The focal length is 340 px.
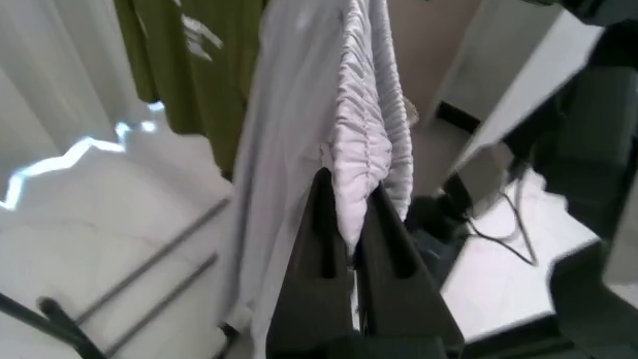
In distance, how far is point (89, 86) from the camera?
1.230 m

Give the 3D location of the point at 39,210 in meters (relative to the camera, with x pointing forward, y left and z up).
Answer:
(1.188, 1.011, -0.114)

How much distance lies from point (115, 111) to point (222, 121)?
2.885 ft

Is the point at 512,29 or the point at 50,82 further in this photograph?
the point at 512,29

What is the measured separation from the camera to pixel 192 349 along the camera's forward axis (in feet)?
3.206

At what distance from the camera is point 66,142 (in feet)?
4.257

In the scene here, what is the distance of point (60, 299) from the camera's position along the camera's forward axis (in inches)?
39.99

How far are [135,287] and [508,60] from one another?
1.701m

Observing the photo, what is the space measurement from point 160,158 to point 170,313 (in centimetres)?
67.2

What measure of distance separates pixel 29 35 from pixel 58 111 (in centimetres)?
28.5

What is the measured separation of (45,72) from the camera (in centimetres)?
110.6

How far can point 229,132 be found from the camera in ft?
2.609

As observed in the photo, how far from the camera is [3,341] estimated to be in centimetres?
92.8

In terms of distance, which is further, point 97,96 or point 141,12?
point 97,96

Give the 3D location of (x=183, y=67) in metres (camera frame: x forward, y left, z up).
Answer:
(0.721, 0.293, 0.242)

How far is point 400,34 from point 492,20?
38.2 cm

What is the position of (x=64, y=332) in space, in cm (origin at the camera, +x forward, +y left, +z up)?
(82.1, 63.8, -38.5)

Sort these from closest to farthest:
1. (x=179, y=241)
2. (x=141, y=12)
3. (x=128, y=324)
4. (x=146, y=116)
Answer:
1. (x=141, y=12)
2. (x=128, y=324)
3. (x=179, y=241)
4. (x=146, y=116)

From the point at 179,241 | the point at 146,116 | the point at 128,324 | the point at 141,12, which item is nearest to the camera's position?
the point at 141,12

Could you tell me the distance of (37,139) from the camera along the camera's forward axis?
1207 mm

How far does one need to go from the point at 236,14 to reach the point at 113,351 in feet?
3.181

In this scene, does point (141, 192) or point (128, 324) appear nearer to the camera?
point (128, 324)

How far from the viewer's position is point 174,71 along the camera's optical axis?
721 millimetres
